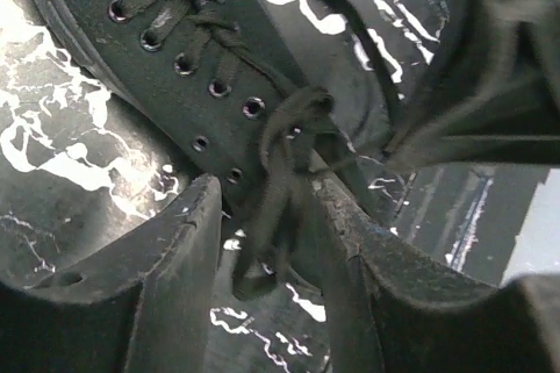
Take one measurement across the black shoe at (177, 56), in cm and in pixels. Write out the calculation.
Actual size ≈ 7.8 cm
Opposite edges: (120, 97), (258, 0)
Apparent size = √((258 - 120)² + (97 - 0)²) = 169 px
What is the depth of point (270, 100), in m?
0.21
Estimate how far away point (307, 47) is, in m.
0.29
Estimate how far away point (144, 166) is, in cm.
24.2
